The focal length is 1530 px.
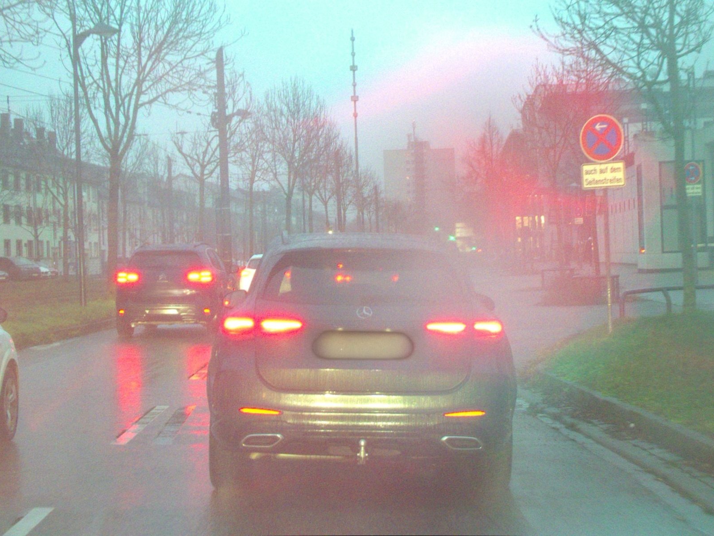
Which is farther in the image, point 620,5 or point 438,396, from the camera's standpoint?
point 620,5

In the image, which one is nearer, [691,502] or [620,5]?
[691,502]

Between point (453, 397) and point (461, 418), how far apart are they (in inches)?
5.0

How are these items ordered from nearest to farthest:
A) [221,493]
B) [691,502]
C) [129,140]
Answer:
[221,493] < [691,502] < [129,140]

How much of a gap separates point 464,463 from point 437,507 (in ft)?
0.92

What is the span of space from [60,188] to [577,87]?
6030 cm

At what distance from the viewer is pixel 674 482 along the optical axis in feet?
31.8

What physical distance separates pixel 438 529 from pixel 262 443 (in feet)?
3.50

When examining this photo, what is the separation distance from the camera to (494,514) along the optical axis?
328 inches

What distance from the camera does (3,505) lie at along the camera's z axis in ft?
29.5

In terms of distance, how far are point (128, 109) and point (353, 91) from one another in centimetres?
2915

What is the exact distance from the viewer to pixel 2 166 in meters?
64.8

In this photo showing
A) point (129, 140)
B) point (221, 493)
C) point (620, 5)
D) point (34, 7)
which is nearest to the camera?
point (221, 493)

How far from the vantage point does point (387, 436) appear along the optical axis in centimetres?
834

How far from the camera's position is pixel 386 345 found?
27.4 feet

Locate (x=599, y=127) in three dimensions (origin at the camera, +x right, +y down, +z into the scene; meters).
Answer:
(3.08, -1.77, 19.44)

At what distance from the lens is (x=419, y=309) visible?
8409 millimetres

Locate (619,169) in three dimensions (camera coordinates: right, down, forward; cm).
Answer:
(332, -125, 1932)

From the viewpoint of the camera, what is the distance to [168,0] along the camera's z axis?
37.9m

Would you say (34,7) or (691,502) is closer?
(691,502)

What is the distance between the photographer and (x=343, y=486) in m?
8.28

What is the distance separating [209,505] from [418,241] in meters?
1.82

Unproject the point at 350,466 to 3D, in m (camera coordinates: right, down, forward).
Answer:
(-0.03, 1.08, 8.34)
